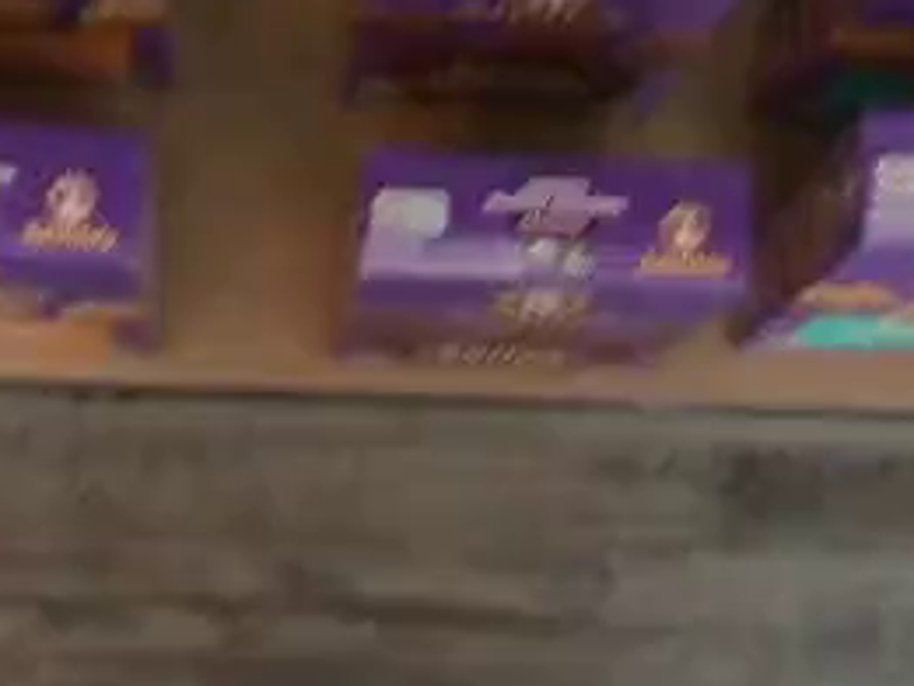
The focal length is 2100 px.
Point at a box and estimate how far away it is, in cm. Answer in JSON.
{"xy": [495, 257], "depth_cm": 73.9}
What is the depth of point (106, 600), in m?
0.995
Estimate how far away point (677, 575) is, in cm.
101.1
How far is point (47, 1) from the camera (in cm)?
83.2
